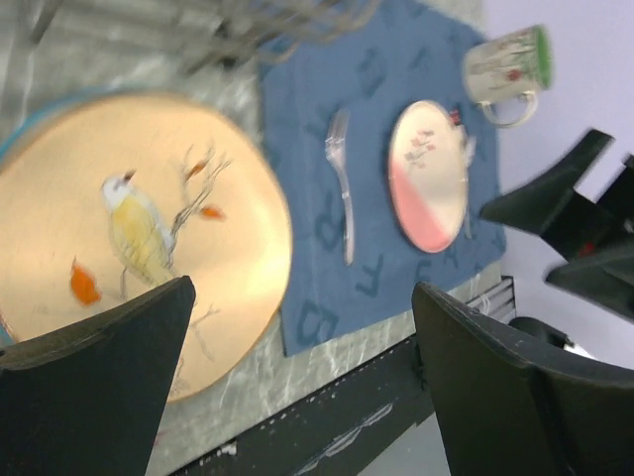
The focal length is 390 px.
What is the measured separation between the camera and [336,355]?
1.384 feet

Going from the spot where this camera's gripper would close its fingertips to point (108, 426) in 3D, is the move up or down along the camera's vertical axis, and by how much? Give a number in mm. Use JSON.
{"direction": "down", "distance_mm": 27}

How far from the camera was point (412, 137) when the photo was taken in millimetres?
517

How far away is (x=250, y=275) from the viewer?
31.4cm

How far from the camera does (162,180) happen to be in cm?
26.9

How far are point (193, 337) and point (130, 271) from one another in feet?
0.219

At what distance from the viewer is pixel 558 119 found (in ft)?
2.278

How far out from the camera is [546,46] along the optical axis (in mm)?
624

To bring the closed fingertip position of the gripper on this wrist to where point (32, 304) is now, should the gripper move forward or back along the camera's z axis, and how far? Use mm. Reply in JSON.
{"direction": "forward", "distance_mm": 60}

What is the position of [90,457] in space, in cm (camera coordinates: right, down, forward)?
(-5.0, 4.8, 8.5)

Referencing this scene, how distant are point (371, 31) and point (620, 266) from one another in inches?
14.44

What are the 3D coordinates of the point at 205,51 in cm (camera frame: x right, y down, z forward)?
(-9.0, -15.4, 31.4)

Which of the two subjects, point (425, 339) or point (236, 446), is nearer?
point (425, 339)

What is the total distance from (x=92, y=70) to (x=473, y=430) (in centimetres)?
29.4

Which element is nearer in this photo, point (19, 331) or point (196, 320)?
point (19, 331)

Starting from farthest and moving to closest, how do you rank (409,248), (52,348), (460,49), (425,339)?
(460,49) → (409,248) → (425,339) → (52,348)

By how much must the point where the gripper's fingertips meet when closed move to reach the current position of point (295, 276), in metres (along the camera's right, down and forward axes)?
(-0.013, 0.017, 0.227)

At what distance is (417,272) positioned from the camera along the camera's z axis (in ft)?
1.753

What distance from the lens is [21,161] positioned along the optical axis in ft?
0.661

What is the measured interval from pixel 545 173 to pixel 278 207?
0.231 metres

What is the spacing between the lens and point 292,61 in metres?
0.373

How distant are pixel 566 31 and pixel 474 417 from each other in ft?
2.678

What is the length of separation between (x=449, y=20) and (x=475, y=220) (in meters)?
0.328

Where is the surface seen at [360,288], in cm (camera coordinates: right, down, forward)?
(5.1, 5.5, 44.7)

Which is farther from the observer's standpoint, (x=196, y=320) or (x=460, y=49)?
(x=460, y=49)

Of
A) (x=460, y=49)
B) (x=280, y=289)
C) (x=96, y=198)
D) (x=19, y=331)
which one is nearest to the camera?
(x=19, y=331)

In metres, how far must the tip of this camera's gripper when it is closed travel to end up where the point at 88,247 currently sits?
0.159
